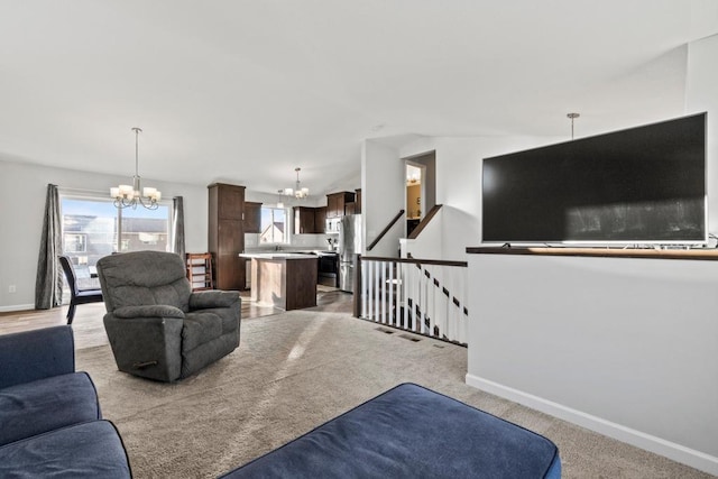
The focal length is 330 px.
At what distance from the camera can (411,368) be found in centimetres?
282

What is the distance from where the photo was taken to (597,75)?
2518 millimetres

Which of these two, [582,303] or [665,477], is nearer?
[665,477]

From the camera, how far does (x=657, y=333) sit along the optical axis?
1.70 m

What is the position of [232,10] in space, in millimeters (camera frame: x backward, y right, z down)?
(-2268, -878, -1592)

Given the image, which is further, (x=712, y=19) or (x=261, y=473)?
(x=712, y=19)

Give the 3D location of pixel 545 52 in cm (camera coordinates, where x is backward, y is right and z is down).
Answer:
(-228, 131, -131)

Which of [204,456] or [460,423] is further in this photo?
[204,456]

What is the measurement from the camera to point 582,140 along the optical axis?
6.94 ft

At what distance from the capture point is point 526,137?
15.4 feet

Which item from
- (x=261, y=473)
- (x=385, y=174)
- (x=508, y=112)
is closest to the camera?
(x=261, y=473)

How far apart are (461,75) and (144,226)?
6532mm

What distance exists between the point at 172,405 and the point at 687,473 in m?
2.85

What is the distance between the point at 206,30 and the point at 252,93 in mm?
1205

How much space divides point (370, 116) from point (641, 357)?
3895 mm

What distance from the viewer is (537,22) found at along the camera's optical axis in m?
1.99

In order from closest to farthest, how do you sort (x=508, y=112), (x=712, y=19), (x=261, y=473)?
(x=261, y=473) < (x=712, y=19) < (x=508, y=112)

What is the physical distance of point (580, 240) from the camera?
209 centimetres

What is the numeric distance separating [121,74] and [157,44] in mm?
706

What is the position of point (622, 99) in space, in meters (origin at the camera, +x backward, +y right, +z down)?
(-2.90, 2.34, -1.25)

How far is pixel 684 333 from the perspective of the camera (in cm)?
163

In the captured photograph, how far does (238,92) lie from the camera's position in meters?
3.68

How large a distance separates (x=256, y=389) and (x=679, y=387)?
2508mm
